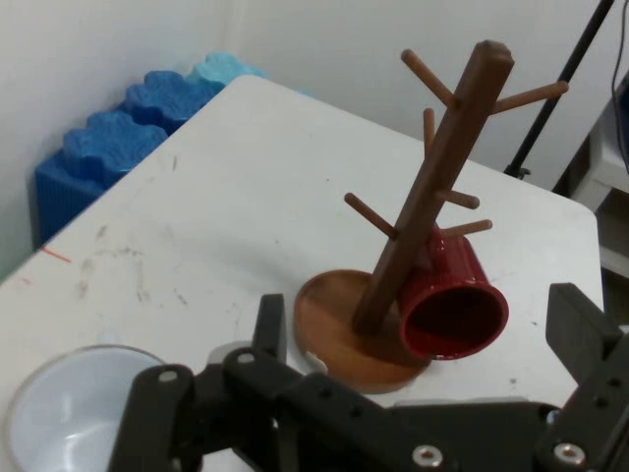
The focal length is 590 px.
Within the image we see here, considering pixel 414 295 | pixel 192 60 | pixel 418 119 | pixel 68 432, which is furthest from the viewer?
pixel 418 119

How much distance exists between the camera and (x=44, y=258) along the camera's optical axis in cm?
57.4

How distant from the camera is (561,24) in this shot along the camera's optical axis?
3.519 feet

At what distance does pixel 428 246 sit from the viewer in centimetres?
51.1

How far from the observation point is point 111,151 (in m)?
0.76

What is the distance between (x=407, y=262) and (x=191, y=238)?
25.0 cm

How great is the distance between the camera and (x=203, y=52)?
112.9 centimetres

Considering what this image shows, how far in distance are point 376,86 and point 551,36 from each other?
1.126ft

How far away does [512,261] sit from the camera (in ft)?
2.48

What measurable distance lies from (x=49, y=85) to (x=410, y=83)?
72.5cm

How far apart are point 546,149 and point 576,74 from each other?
16.7cm

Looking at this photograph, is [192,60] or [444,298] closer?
[444,298]

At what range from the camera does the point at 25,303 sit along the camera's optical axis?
0.53m

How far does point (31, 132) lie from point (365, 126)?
0.46 metres

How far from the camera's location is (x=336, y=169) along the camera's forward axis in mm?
805

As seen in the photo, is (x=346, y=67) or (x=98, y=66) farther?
(x=346, y=67)

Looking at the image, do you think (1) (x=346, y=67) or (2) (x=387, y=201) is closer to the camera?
(2) (x=387, y=201)

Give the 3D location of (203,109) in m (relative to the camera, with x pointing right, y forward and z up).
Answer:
(-0.155, 0.832, 0.175)

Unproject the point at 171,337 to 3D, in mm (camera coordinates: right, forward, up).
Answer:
(-131, 543, -94)

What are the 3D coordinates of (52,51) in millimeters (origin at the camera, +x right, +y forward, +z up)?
(-319, 728, 223)

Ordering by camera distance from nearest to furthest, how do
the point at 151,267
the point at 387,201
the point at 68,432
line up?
the point at 68,432 → the point at 151,267 → the point at 387,201

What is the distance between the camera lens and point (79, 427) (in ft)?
1.40

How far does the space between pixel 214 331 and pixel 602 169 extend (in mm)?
974
